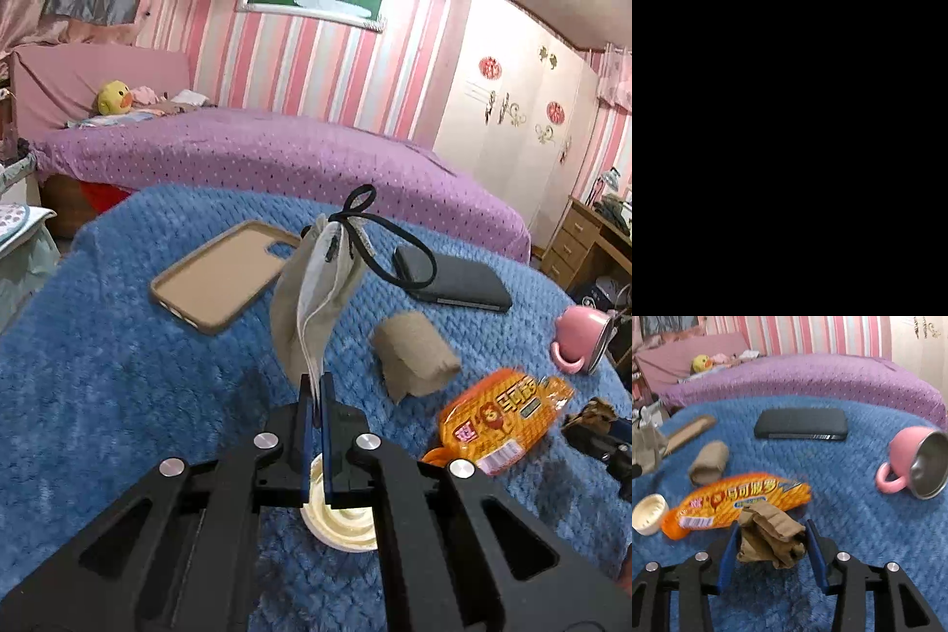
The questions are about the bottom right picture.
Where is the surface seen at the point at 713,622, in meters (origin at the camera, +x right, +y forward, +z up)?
(-0.058, 0.091, -0.120)

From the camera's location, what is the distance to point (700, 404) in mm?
437

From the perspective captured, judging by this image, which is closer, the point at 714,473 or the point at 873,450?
the point at 714,473

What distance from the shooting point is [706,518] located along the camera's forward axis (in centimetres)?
14.8

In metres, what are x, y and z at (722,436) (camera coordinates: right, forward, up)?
(-0.121, 0.295, 0.070)

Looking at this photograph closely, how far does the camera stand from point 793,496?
15.5 centimetres

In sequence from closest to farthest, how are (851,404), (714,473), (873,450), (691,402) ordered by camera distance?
(714,473) < (873,450) < (851,404) < (691,402)

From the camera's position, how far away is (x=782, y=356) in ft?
6.256

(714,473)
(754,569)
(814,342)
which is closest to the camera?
(754,569)

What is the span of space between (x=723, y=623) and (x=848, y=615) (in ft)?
0.369

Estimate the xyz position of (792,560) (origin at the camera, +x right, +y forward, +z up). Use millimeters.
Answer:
(3, 107, -57)

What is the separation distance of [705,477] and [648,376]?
1.681 m

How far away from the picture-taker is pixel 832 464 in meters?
0.218

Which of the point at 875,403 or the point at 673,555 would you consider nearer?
the point at 673,555

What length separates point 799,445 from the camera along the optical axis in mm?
252

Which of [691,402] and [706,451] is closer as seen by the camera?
[706,451]

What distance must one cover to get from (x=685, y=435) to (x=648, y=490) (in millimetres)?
154

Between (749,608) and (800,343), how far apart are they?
2975 mm

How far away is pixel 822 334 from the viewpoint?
1967 mm

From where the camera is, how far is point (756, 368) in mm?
1085

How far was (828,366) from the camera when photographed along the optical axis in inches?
34.42

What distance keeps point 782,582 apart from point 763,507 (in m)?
0.066
